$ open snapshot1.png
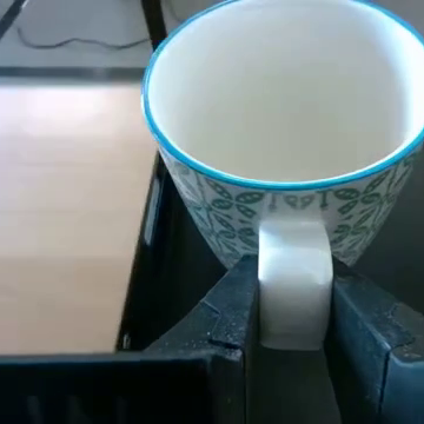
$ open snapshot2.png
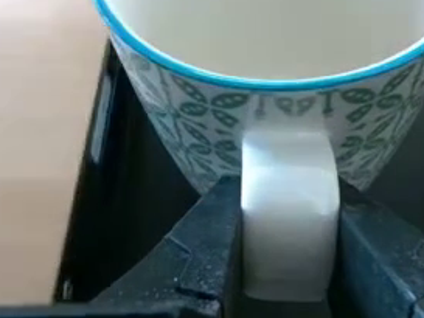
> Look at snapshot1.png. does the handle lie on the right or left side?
right
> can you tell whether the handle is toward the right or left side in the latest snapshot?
right
